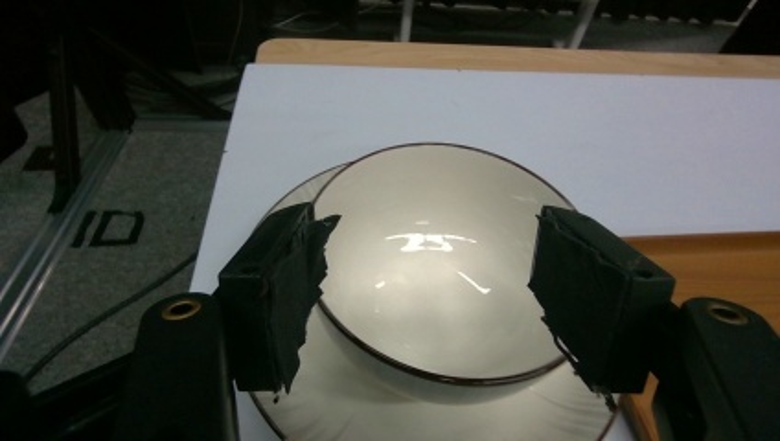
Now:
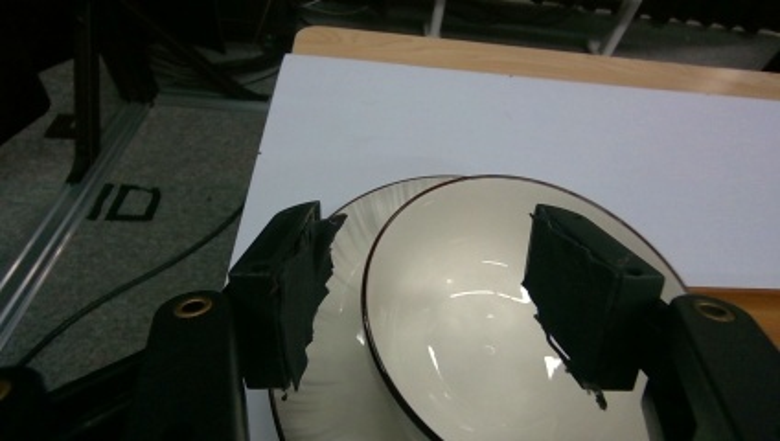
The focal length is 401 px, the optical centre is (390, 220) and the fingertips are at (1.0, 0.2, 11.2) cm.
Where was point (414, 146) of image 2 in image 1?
[370, 137]
